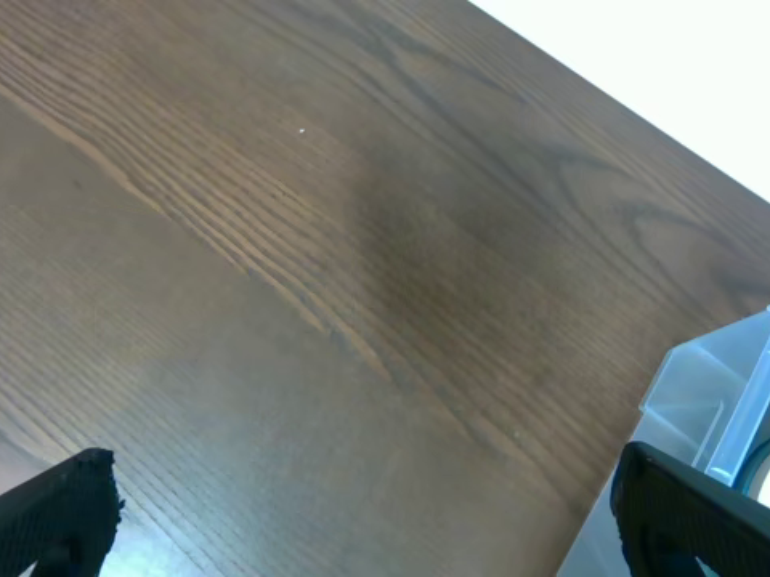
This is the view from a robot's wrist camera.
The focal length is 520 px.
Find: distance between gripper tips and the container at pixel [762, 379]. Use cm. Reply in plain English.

Right now, the container at pixel [762, 379] is 30.1 cm from the gripper tips.

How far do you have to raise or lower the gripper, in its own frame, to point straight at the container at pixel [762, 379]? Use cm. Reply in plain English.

For the arm to point straight at the container at pixel [762, 379], its up/down shift in the end effector's frame is 10.0 cm down.

